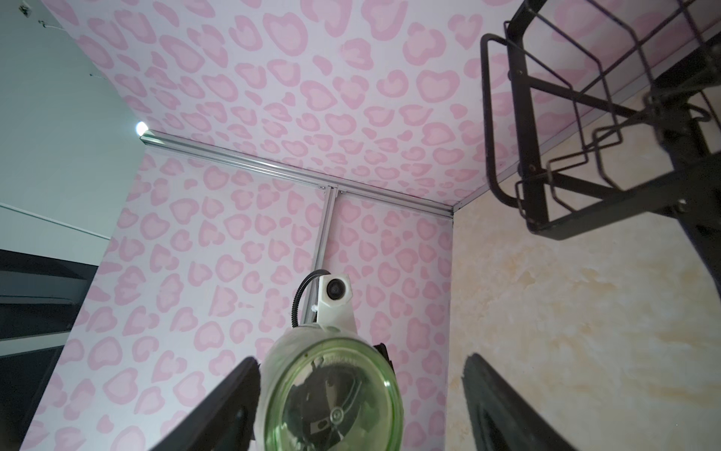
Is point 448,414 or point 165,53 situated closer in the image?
point 165,53

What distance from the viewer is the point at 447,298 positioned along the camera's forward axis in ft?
2.61

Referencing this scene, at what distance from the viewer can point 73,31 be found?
1.563ft

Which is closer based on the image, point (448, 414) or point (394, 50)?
point (394, 50)

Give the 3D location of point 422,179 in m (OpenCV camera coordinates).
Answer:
(0.183, -0.127, 0.726)

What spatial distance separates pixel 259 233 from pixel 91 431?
21.62 inches

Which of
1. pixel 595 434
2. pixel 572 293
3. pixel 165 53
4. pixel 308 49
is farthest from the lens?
pixel 165 53

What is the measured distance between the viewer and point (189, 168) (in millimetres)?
745

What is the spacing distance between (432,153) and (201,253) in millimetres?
665

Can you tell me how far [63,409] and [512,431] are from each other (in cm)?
93.7

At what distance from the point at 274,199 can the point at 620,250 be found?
2.464 feet

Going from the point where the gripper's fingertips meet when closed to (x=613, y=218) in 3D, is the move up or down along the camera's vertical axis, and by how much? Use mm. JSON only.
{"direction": "up", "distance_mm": 55}

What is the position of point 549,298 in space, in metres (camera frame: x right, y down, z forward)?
(0.316, 0.111, 0.418)

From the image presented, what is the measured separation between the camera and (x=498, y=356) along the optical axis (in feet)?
1.64

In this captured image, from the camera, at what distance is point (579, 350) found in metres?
0.36

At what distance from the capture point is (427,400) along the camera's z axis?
0.71 m

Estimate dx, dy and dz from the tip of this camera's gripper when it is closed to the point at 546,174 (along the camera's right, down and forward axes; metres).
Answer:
(0.136, -0.086, 0.087)

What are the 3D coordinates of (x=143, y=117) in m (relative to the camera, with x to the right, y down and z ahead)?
(-0.584, -0.277, 0.682)

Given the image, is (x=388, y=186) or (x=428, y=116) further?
(x=388, y=186)

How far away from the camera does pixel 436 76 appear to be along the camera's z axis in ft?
1.40

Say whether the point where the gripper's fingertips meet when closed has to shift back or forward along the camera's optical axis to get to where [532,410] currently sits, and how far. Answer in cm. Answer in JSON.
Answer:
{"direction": "back", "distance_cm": 2.7}

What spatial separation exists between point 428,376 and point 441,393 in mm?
55

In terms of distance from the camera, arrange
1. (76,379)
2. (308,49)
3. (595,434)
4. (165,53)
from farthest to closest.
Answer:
(76,379) > (165,53) > (308,49) > (595,434)

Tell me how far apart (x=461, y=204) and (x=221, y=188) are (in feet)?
2.39

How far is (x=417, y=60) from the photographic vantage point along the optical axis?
40.8 cm

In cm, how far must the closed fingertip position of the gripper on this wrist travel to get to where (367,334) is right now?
68.1

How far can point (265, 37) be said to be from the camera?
0.42 meters
